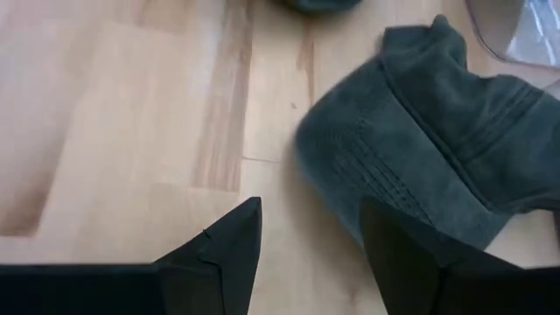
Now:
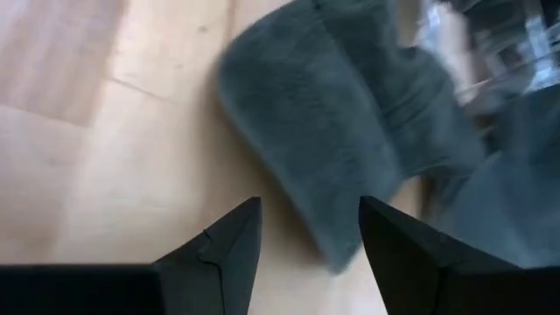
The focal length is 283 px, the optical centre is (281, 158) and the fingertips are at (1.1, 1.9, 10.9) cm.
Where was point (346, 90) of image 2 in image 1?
[403, 136]
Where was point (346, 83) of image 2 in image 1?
[402, 130]
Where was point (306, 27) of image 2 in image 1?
[368, 88]
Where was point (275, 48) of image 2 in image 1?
[339, 111]
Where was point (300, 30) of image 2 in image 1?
[363, 91]
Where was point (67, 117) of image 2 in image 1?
[228, 188]
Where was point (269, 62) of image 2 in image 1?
[334, 123]
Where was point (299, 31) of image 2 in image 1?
[362, 92]
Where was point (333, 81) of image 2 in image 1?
[390, 130]
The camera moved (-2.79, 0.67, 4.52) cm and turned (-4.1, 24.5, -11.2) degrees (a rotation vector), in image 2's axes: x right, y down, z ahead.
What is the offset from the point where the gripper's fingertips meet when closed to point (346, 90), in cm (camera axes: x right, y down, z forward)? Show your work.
In image 1: (403, 136)
Lens distortion: small
Without the rotation = (403, 136) rotated by (4.1, -24.5, 11.2) degrees = (280, 129)
Disparity in x = 280 - 346 = -66 px
Pixels from centre = 280 - 281 = -1 px
Depth = (focal length × move right - pixels from centre × move ahead) / disparity = (283 × (-2.79) - (-1) × 4.52) / (-66) = (-789.57 - (-4.52)) / (-66) = -785.05 / (-66) = 11.9 cm
Right of the camera = (x - centre x) × depth / focal length = (346 - 281) × 11.9 / 283 = 2.7 cm
Down from the camera = (y - centre y) × depth / focal length = (90 - 158) × 11.9 / 283 = -2.9 cm
From the fingertips = (right, down, depth) - fingertips = (2.7, -2.9, 11.9) - (1.1, 1.9, 10.9) = (1.6, -4.8, 1.0) cm
If I closed now, would that point be between the fingertips? no
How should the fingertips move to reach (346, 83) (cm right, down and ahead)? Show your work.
In image 1: (402, 130)
Lens distortion: small
Without the rotation = (402, 130) rotated by (4.1, -24.5, 11.2) degrees = (280, 123)
Disparity in x = 280 - 346 = -66 px
Pixels from centre = 280 - 281 = -1 px
Depth = (focal length × move right - pixels from centre × move ahead) / disparity = (283 × (-2.79) - (-1) × 4.52) / (-66) = (-789.57 - (-4.52)) / (-66) = -785.05 / (-66) = 11.9 cm
Right of the camera = (x - centre x) × depth / focal length = (346 - 281) × 11.9 / 283 = 2.7 cm
Down from the camera = (y - centre y) × depth / focal length = (83 - 158) × 11.9 / 283 = -3.2 cm
From the fingertips = (right, down, depth) - fingertips = (2.7, -3.2, 11.9) - (1.1, 1.9, 10.9) = (1.6, -5.1, 1.0) cm
If I closed now, would that point be between the fingertips? no
